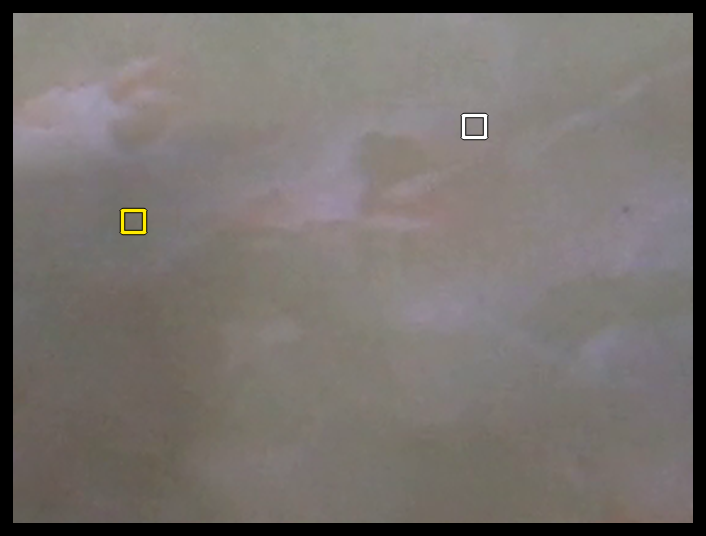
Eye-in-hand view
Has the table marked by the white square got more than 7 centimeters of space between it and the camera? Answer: yes
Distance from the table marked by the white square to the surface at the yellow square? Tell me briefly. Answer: 3.8 centimeters or so.
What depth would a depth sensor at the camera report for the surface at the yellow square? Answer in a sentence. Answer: That's 10.2 centimeters.
